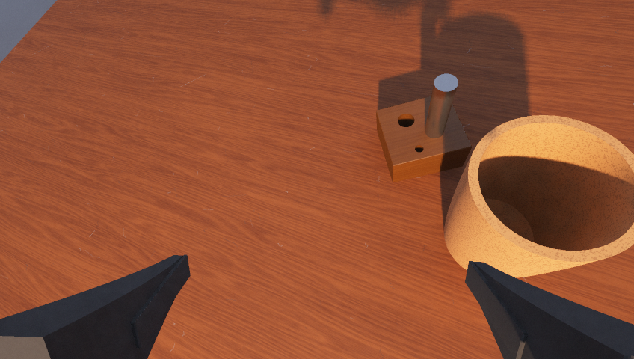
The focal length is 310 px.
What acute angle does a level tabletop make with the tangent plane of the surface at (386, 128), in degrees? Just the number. 1
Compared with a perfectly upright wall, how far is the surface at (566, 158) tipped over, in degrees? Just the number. 1
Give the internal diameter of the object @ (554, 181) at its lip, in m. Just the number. 0.066
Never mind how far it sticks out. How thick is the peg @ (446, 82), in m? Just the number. 0.015
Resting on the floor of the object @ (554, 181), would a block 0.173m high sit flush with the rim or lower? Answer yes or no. no
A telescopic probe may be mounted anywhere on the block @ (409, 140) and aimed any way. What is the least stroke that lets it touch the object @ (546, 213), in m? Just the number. 0.028
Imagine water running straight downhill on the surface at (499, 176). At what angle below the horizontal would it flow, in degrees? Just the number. 87
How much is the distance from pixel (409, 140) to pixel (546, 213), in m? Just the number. 0.107
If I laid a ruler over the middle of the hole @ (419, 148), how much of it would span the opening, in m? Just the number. 0.007
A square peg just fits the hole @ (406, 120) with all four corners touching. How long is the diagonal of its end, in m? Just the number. 0.014
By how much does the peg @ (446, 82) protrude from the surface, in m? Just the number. 0.057
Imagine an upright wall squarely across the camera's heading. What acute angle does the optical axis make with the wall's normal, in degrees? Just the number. 63
